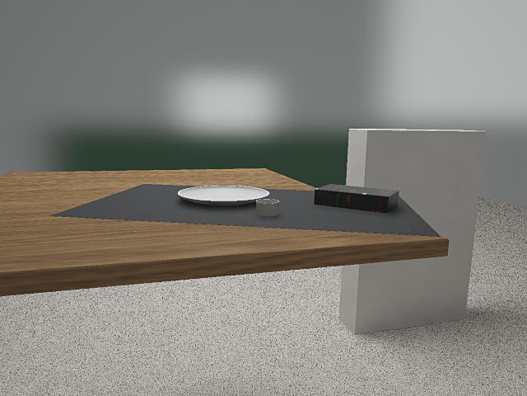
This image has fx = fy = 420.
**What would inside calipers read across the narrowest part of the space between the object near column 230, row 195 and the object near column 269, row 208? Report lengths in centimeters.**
Around 4.2cm.

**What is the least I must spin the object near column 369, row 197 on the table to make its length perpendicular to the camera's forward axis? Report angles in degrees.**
Around 30°.

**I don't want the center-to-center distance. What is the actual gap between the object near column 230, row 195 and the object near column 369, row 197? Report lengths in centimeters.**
Around 10.0cm.

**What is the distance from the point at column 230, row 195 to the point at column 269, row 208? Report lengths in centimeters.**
Around 21.9cm.

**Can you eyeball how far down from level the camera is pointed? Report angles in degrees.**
Around 10°.

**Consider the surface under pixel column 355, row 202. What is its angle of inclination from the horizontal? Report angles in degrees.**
Around 90°.

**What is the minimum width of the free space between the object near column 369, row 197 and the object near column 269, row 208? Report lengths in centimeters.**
Around 12.4cm.

